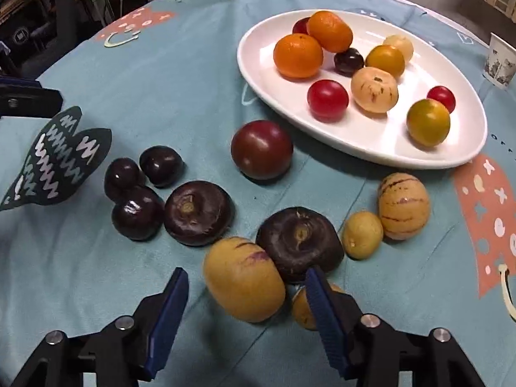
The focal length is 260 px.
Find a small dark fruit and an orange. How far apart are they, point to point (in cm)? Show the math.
Small dark fruit: pixel (162, 163), depth: about 16.8 cm
Orange: pixel (326, 27), depth: about 18.0 cm
Offset across the image: about 18.3 cm
Depth offset = 18.0 - 16.8 = 1.2 cm
Distance = sqrt(offset across the image^2 + depth offset^2) = sqrt(18.3^2 + 1.2^2) = 18.3 cm
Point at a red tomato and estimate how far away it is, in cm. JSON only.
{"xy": [326, 97], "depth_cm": 17.0}
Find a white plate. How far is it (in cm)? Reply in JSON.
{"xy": [382, 141], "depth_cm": 17.7}
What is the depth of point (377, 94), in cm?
16.7
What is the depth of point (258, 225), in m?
0.161
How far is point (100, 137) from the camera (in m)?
0.207
